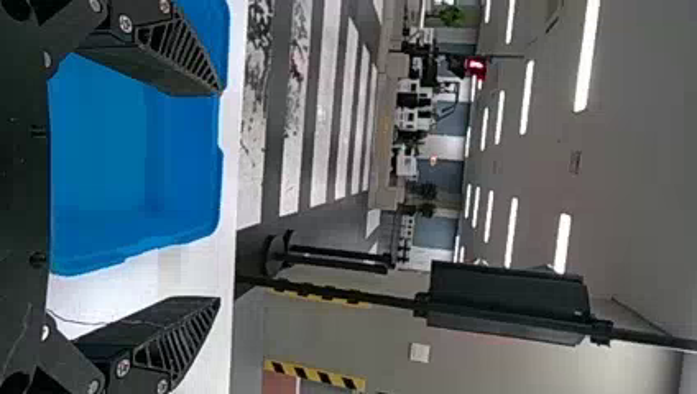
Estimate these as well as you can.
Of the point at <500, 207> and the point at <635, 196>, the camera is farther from the point at <500, 207>.
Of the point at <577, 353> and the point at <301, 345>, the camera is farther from the point at <301, 345>.
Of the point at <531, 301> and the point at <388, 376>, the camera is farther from the point at <388, 376>.
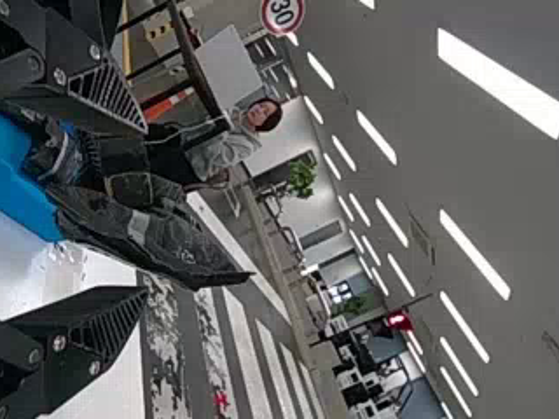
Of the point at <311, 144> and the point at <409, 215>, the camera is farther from the point at <311, 144>.
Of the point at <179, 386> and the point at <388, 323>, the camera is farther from the point at <388, 323>.
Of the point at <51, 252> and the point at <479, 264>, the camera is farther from the point at <479, 264>.
